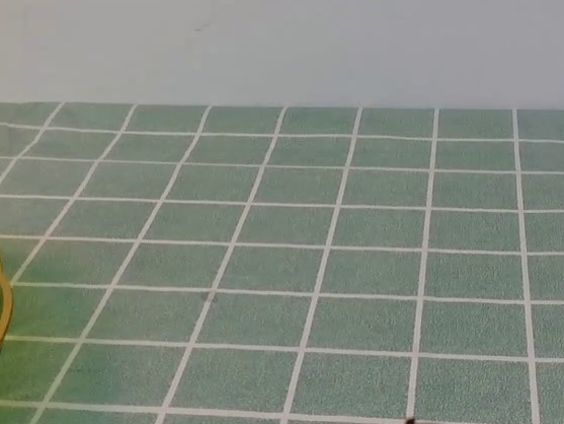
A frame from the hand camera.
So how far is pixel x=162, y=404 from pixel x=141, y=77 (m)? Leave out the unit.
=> 0.28
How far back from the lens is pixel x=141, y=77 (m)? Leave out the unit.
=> 0.58
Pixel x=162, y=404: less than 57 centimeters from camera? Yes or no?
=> yes
